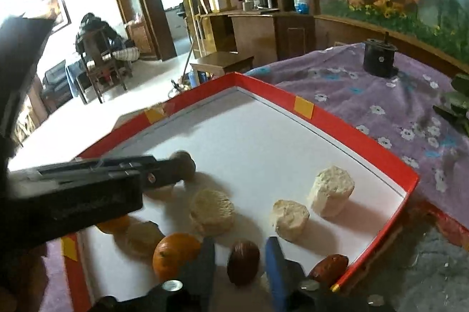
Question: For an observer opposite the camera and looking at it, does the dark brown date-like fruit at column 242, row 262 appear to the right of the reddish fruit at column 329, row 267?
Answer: yes

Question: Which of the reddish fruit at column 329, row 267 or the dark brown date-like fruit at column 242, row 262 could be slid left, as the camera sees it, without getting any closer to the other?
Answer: the dark brown date-like fruit

